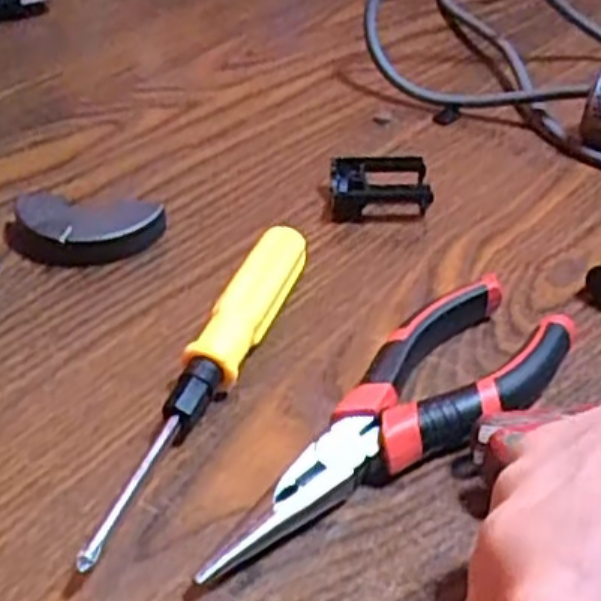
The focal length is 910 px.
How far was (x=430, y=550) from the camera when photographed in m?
0.275

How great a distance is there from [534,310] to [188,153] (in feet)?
0.582

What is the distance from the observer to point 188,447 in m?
0.303

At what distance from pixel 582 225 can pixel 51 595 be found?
10.39 inches

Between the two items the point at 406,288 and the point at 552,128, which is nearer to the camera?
the point at 406,288

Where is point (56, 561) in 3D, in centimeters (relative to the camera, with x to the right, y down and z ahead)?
(-7.0, 7.5, 27.1)

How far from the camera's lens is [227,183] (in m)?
0.415

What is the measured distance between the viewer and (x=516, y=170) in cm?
43.0

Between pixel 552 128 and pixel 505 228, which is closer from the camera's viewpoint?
pixel 505 228

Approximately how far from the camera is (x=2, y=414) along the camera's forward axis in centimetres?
31.3

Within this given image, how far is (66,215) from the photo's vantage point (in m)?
0.378

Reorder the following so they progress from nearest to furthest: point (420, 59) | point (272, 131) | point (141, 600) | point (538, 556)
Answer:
point (538, 556), point (141, 600), point (272, 131), point (420, 59)

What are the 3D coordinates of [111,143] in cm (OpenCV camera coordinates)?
(-8.9, -7.5, 43.6)

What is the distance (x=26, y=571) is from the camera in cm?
26.9

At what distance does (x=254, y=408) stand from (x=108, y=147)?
0.574 ft

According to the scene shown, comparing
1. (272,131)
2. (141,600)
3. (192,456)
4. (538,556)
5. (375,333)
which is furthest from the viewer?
(272,131)

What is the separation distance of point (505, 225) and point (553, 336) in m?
0.087

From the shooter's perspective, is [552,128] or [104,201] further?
[552,128]

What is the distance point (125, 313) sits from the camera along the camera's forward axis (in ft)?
1.150

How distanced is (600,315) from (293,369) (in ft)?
0.407

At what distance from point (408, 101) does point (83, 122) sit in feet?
0.541

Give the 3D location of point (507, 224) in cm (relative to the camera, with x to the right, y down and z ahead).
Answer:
(9.2, -3.4, 39.8)

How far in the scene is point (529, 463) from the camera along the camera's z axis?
0.733ft
